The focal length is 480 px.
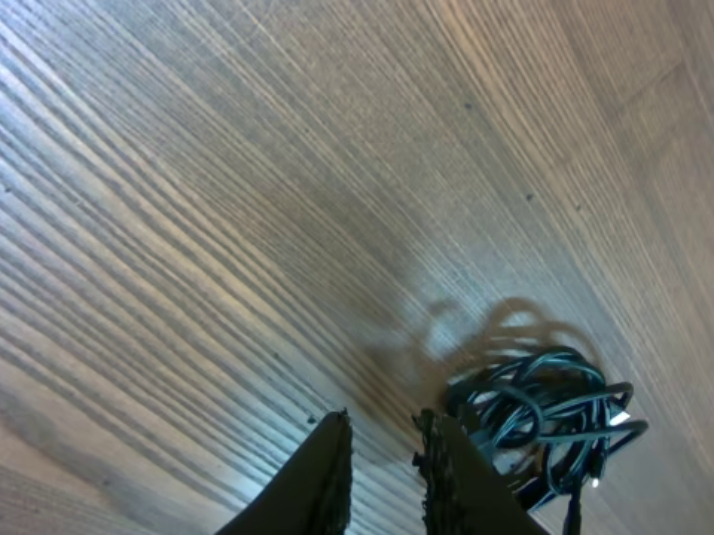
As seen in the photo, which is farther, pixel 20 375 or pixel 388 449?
pixel 388 449

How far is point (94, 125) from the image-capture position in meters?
0.184

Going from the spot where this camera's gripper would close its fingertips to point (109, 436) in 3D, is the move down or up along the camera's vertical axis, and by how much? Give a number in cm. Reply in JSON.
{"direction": "down", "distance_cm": 4.6}

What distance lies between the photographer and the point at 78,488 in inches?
9.53

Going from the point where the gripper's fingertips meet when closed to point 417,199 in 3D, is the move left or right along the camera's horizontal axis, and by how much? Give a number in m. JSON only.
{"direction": "right", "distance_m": 0.022}

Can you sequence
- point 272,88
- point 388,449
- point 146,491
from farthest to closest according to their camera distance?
point 388,449
point 146,491
point 272,88

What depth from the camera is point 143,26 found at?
0.175 meters

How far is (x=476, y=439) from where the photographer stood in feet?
0.920

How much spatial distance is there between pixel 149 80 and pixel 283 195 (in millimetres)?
65

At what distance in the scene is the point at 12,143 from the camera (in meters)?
0.180

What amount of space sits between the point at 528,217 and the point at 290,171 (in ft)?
0.408

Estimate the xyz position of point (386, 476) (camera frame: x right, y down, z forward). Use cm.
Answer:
(1.8, 12.7, 29.1)

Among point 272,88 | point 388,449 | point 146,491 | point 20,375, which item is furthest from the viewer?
point 388,449

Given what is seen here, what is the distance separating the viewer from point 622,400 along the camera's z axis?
0.306 m

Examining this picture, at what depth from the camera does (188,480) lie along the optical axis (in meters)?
0.257

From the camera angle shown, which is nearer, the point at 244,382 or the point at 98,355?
the point at 98,355

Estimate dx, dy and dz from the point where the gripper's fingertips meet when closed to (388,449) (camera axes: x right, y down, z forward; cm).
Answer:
(1.2, 7.4, 18.9)

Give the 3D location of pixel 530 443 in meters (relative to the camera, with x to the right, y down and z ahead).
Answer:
(0.105, 0.106, 0.282)

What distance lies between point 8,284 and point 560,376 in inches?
11.27

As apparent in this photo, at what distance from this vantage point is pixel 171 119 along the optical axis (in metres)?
0.189

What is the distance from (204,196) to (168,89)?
0.138 feet

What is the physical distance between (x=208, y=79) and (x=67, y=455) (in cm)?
18.3

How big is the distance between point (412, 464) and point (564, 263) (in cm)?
15.1

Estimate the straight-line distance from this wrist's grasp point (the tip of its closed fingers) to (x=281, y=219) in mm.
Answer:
137

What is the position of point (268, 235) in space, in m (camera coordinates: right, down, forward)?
(-0.038, -0.014, 0.216)

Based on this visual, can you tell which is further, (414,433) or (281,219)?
(414,433)

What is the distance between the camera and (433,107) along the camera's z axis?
0.211 m
